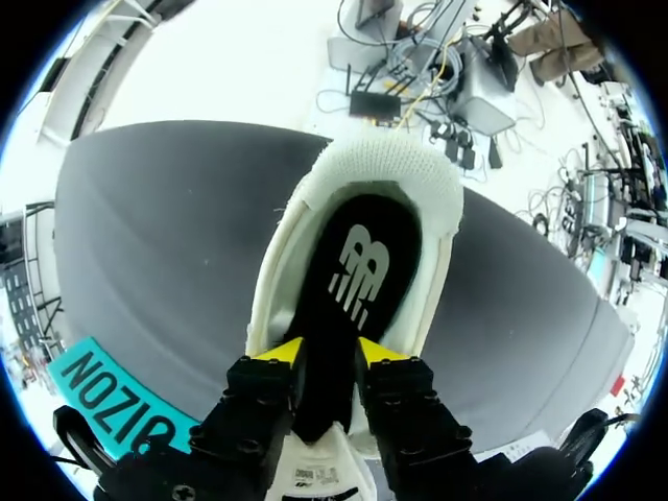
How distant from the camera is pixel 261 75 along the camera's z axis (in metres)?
0.802

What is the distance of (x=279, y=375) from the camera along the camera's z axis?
7.6cm

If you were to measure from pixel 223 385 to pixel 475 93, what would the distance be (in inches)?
39.41

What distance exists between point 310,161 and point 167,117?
1419mm

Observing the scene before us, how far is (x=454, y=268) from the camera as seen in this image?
168mm

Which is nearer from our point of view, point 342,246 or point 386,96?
point 342,246

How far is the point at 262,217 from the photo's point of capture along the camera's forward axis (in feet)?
0.543

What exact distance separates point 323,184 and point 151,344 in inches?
11.67

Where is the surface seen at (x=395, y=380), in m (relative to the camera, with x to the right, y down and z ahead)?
(0.025, 0.048, 0.074)

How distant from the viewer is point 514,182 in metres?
0.832

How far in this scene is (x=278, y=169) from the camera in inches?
6.25

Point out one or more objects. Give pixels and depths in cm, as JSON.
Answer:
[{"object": "black insole", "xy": [360, 277], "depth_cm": 12.7}]

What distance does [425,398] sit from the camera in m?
0.064

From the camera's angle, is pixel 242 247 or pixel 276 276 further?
pixel 242 247

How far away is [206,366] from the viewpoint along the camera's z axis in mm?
197

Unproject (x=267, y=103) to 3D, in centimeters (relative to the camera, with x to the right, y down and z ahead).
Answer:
(-30.3, -72.4, 83.5)

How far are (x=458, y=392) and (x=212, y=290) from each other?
0.962 ft

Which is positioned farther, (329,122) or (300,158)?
(329,122)
